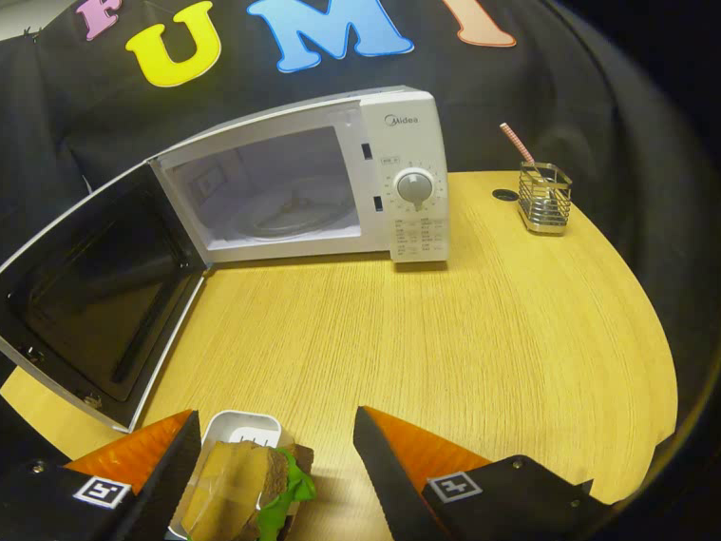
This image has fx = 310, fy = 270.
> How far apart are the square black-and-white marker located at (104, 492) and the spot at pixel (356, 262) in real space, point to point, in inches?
Best guess: 16.0 in.
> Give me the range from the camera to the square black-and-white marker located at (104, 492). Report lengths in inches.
About 1.6 in.
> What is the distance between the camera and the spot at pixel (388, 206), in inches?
It's roughly 13.7 in from the lens.
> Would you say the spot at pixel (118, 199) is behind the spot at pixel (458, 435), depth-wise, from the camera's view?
yes
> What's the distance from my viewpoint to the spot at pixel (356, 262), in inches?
About 17.1 in.
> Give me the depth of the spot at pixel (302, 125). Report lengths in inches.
I'd estimate 12.3 in.
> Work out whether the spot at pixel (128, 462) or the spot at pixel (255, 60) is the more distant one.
The spot at pixel (255, 60) is more distant.
